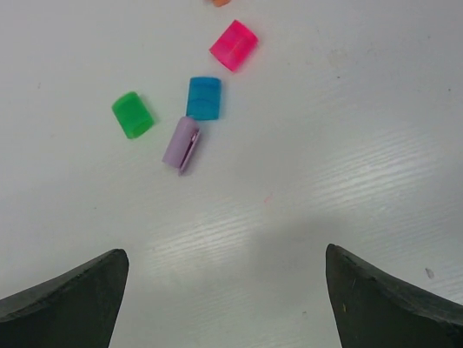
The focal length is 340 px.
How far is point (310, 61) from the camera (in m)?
0.259
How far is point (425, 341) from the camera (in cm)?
7.1
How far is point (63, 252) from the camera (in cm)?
30.7
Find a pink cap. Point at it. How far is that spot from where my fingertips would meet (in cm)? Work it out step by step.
Where the fingertips would meet: at (225, 255), depth ≈ 14.9 cm
Pink cap: at (236, 43), depth ≈ 26.0 cm
Forward = object depth - fingertip depth = 26.0 - 14.9 = 11.1 cm
Right of the fingertips ≈ 0.5 cm
Down from the fingertips ≈ -14.6 cm
Total distance = √(forward² + right² + down²) = √(11.1² + 0.5² + (-14.6)²) = 18.3 cm
